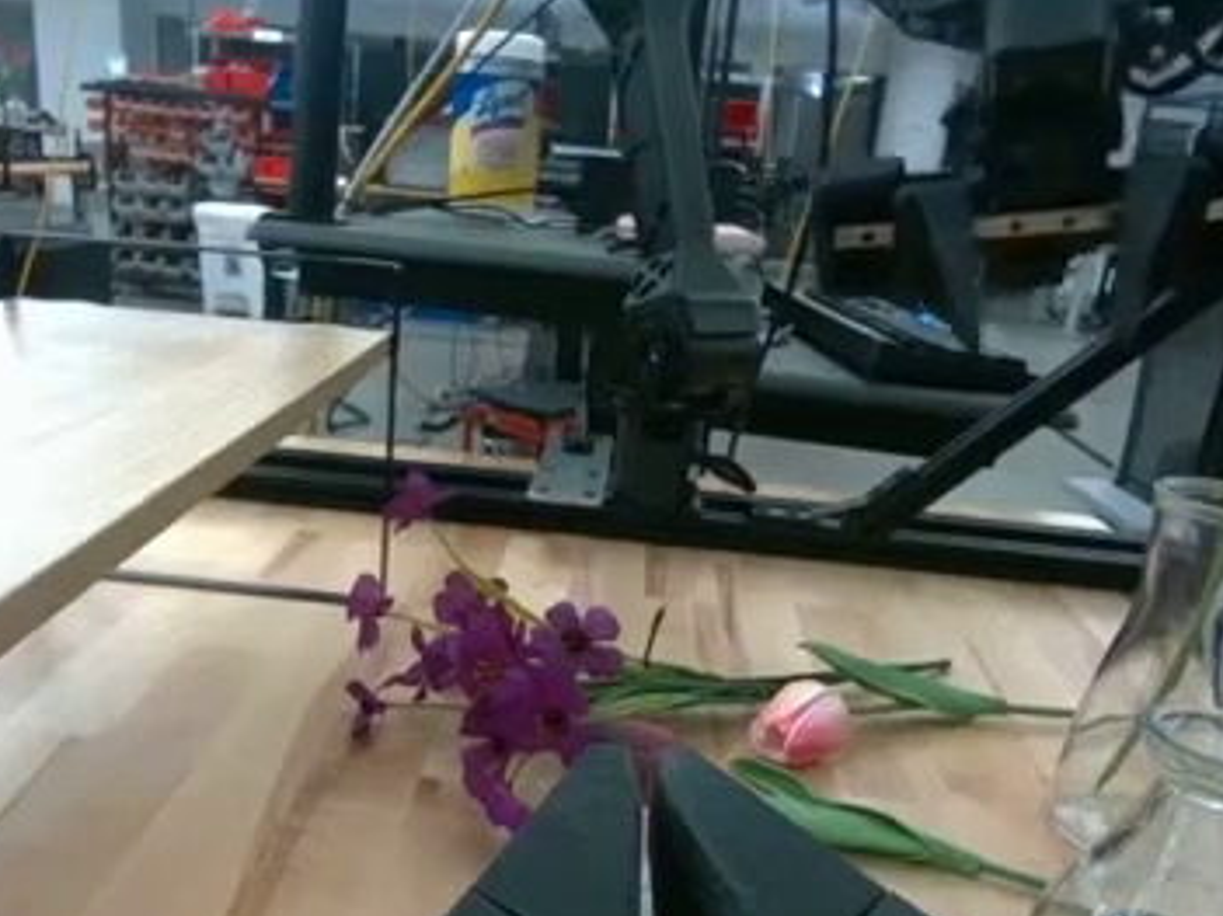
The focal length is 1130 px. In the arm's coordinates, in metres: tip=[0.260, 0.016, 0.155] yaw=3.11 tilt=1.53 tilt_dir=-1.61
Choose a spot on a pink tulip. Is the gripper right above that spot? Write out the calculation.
Pink tulip: pixel (799, 729)
Going straight down, the gripper lands: below the picture
Error right in the picture ~ 0.112 m
Error up in the picture ~ 0.327 m
Picture right, in the arm's axes = (cos(yaw), sin(yaw)) = (cos(3.11), sin(3.11)) = (-1.000, 0.032)
Picture up, in the arm's axes = (-sin(yaw), cos(yaw)) = (-0.032, -1.000)
Move = error right * picture right + error up * picture up = 0.112 * (-1.000, 0.032) + 0.327 * (-0.032, -1.000) = (-0.122, -0.323) m
New position = tip + move = (0.260, 0.016) + (-0.122, -0.323) = (0.138, -0.307) m
Distance to move = sqrt((-0.122)**2 + (-0.323)**2) = 0.345 m
Lined up (within 0.02 m)? 0.345 >= 0.02, so no
